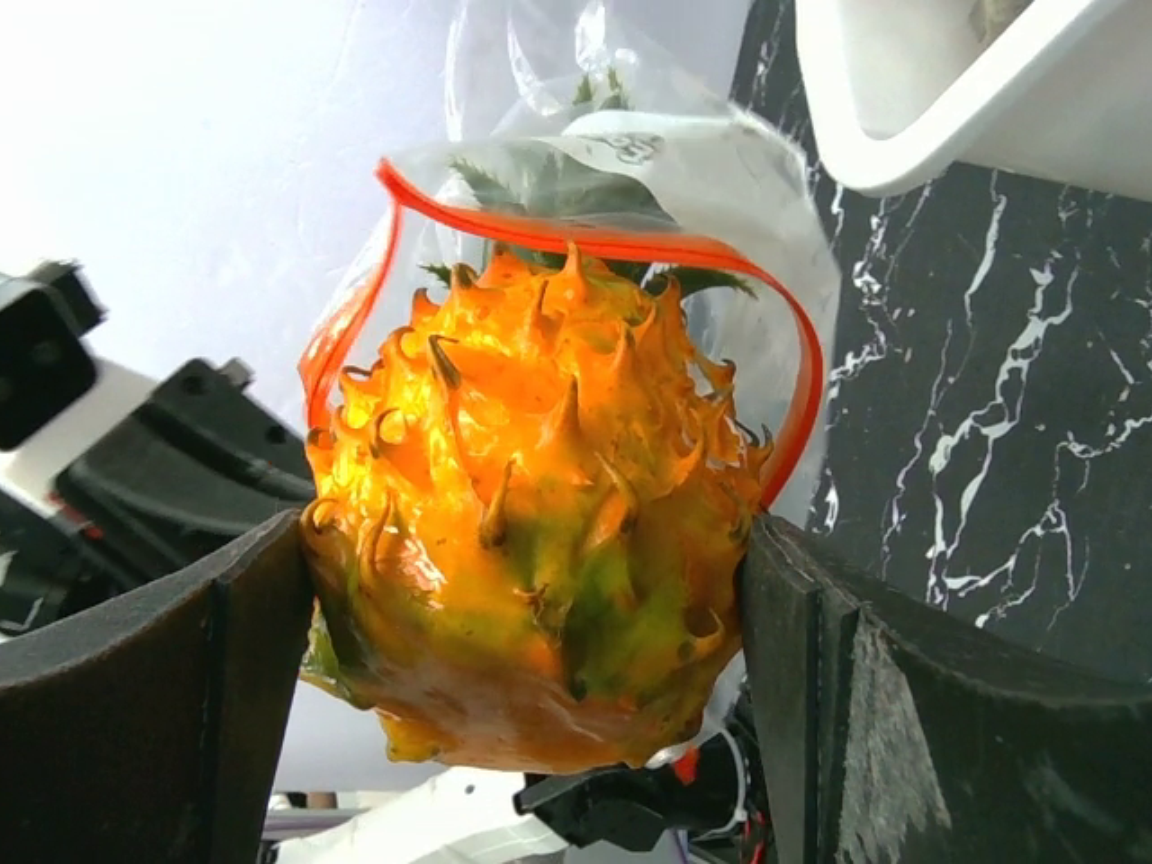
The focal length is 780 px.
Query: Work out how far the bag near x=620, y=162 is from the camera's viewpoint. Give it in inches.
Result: It's about 6.6 in away.
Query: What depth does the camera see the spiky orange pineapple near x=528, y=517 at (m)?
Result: About 0.119 m from the camera.
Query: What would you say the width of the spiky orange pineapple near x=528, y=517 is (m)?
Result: Somewhere near 0.075 m.
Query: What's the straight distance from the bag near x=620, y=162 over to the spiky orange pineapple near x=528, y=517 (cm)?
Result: Just about 8.9 cm.
